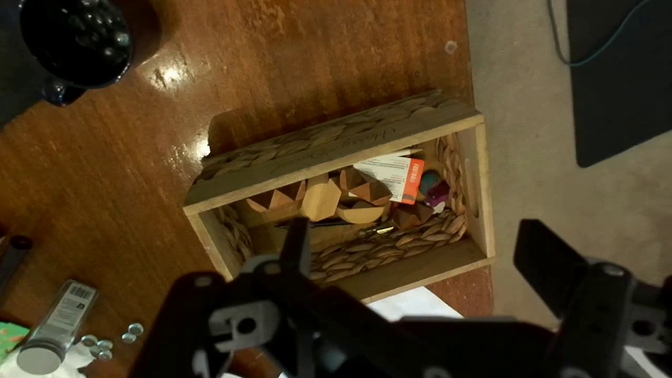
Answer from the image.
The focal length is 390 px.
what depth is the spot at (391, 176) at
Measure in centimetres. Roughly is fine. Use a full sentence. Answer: The depth of the spot at (391, 176) is 50 centimeters.
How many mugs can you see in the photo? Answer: There is one mug.
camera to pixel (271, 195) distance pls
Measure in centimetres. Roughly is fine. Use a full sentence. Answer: Measured from the camera, pixel (271, 195) is 47 centimeters away.
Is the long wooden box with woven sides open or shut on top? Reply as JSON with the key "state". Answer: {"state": "open"}
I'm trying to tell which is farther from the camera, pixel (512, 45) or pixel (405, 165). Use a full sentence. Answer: Comparing pixel (512, 45) with pixel (405, 165), the object at greater depth is pixel (512, 45).
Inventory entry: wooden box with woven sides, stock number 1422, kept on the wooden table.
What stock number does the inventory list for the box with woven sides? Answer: The inventory lists its stock number as 1422.
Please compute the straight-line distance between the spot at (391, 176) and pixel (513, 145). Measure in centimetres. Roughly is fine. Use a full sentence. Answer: The actual distance between the spot at (391, 176) and pixel (513, 145) is close to 113 centimeters.
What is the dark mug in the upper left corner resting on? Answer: A wooden table
